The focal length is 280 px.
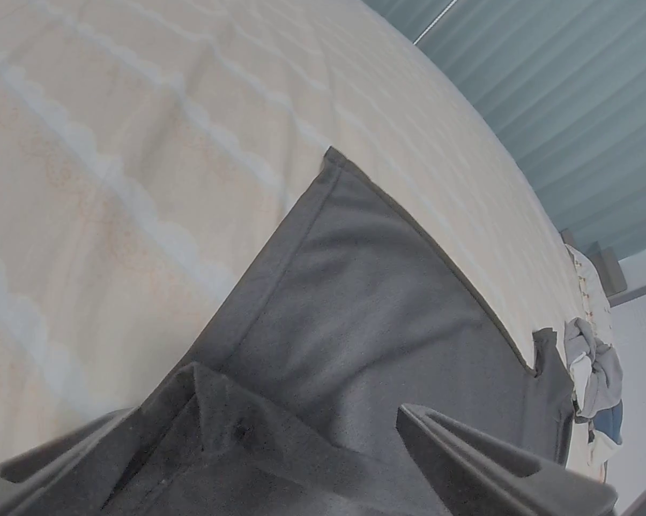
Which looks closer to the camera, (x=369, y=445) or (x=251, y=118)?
(x=369, y=445)

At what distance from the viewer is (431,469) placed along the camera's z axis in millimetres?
71

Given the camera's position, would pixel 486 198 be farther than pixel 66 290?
Yes

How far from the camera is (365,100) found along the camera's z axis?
1.088 ft

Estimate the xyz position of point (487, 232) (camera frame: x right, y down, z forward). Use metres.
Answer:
(0.247, -0.041, 0.397)

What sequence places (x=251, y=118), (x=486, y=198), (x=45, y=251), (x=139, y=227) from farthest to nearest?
(x=486, y=198), (x=251, y=118), (x=139, y=227), (x=45, y=251)

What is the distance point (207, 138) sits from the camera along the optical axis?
0.522ft

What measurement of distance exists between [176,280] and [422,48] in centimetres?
164.6

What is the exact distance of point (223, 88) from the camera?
7.43 inches

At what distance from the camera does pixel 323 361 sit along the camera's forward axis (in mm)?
137

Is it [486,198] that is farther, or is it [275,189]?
[486,198]

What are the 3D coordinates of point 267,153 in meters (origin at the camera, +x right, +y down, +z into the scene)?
(-0.036, -0.073, 0.184)

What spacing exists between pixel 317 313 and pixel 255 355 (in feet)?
0.142

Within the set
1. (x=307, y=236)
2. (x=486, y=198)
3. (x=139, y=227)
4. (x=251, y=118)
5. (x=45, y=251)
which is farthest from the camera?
(x=486, y=198)

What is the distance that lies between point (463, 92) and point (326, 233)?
155.9 centimetres

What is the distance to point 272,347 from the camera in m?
0.125

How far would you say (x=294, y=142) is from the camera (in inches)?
8.13

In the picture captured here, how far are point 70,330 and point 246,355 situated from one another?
0.249 ft

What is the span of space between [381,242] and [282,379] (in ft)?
0.420

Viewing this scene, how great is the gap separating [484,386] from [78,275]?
0.311 m

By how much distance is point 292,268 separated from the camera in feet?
0.498

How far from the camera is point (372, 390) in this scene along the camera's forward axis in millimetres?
149

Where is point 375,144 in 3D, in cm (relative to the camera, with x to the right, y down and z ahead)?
(5.7, -11.9, 28.5)
